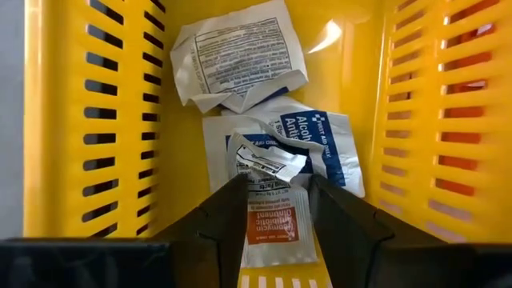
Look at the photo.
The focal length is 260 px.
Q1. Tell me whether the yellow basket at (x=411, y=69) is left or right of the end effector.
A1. Right.

